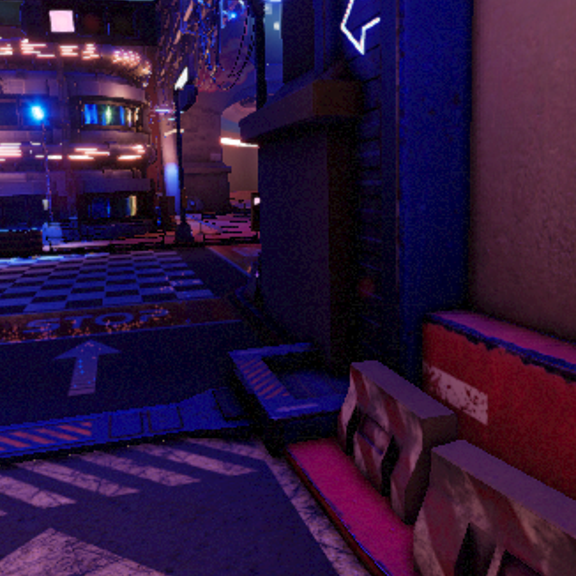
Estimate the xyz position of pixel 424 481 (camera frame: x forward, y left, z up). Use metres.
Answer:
(4.66, -1.10, -1.54)

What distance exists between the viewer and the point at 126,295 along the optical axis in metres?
14.9

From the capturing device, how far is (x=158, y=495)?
5.45 m

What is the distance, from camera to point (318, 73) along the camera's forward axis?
25.8 feet

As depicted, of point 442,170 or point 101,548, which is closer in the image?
point 101,548

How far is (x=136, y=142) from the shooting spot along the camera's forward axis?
95.9ft

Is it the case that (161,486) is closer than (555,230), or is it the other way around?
(555,230)

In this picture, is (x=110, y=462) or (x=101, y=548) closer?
(x=101, y=548)

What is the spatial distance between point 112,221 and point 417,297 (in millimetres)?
25332

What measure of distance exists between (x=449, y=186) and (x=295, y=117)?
2.54 m

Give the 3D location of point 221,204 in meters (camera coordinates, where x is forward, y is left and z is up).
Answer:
(50.87, 6.05, 7.73)

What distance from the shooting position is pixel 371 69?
677cm

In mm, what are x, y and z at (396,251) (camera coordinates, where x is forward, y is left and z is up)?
(6120, -1170, 406)

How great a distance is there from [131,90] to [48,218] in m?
7.77

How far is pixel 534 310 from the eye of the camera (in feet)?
18.1

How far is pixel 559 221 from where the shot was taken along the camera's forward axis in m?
5.10

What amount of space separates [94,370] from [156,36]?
272 inches

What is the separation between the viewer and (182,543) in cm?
475

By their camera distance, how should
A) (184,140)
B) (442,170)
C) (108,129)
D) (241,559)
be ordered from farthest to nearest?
(184,140), (108,129), (442,170), (241,559)

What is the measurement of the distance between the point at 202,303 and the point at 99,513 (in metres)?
8.75

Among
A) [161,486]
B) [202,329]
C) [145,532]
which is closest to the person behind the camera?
[145,532]

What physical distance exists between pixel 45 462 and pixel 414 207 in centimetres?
482

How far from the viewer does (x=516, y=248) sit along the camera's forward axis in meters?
5.65
